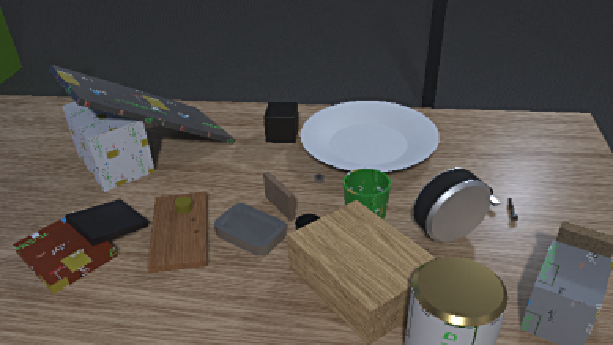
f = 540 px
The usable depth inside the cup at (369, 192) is 0.042 m.
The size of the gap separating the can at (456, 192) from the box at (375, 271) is 0.040 m.
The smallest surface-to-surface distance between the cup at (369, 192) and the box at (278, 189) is 0.061 m.
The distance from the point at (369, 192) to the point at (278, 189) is 0.120 m.
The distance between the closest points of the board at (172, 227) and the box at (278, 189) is 0.077 m.
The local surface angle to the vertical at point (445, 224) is 0°.
